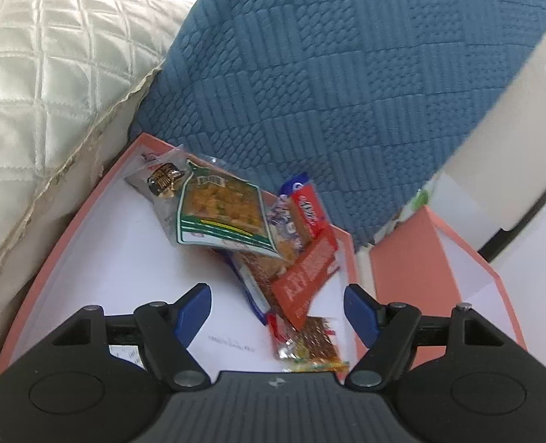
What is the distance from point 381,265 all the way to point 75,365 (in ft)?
1.454

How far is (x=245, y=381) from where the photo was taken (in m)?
0.057

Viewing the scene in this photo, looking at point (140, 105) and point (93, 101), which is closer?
point (93, 101)

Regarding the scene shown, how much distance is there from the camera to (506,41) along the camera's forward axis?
0.232 metres

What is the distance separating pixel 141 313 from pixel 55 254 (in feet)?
0.570

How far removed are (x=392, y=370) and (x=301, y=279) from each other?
26.7 centimetres

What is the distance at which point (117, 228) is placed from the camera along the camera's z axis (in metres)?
0.296

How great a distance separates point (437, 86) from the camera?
28.7 cm

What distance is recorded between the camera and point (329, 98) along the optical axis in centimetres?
30.9

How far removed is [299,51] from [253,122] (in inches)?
3.83

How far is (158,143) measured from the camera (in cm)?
32.9

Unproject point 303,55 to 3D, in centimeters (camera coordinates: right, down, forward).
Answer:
(3.2, -17.5, 28.1)

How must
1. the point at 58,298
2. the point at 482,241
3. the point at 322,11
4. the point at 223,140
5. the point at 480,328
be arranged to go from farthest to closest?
1. the point at 482,241
2. the point at 223,140
3. the point at 322,11
4. the point at 58,298
5. the point at 480,328

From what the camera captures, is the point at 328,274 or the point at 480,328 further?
the point at 328,274

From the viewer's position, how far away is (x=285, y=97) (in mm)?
311

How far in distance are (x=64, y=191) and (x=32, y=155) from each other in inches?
1.47

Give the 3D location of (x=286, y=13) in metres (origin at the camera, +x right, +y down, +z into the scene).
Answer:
(0.013, -0.210, 0.250)

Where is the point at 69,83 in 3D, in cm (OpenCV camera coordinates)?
(-17.1, -11.4, 18.8)

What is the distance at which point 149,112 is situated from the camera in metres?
0.304

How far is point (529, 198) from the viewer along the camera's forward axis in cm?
44.0

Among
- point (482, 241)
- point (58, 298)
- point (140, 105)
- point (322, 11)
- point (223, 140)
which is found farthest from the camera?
point (482, 241)

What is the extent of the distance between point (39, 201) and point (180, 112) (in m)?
0.206
